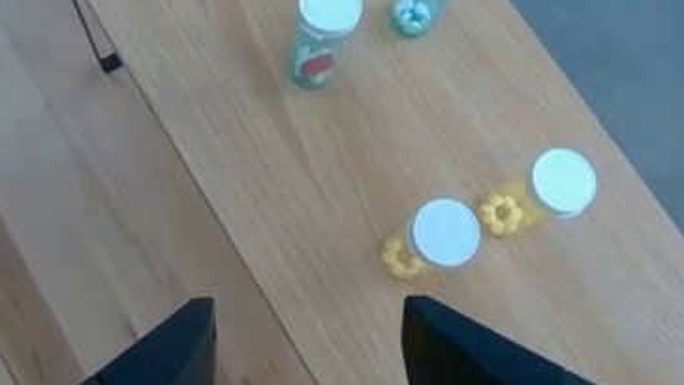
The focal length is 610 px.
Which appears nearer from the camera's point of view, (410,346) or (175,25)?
(410,346)

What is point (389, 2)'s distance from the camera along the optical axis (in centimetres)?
32.5

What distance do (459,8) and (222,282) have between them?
9.05 inches

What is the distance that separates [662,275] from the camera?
1.046ft

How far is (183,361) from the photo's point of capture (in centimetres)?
7.6

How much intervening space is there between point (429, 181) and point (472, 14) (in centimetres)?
9.6

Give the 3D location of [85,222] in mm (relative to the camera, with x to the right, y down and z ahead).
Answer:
(-181, 21, 409)

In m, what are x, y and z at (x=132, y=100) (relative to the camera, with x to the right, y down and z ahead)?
(-0.155, -0.068, 0.438)

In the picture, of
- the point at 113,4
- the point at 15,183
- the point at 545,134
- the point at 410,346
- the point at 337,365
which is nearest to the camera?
the point at 410,346

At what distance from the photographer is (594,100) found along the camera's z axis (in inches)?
59.53

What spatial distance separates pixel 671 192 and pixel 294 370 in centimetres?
132.8

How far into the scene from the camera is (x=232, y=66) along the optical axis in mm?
305

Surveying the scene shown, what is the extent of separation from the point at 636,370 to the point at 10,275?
1.233 ft

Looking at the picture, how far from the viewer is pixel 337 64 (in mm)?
312

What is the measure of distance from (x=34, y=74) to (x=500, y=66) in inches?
12.76

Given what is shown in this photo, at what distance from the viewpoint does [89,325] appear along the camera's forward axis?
0.392m

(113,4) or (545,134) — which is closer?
(113,4)

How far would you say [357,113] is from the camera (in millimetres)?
308

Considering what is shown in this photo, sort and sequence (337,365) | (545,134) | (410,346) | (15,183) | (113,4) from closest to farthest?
1. (410,346)
2. (337,365)
3. (113,4)
4. (545,134)
5. (15,183)

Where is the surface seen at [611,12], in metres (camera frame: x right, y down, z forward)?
(0.645, -0.436, 1.587)

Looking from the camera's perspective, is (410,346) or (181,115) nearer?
(410,346)

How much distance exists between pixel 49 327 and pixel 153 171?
5.08 inches

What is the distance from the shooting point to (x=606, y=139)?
331 millimetres
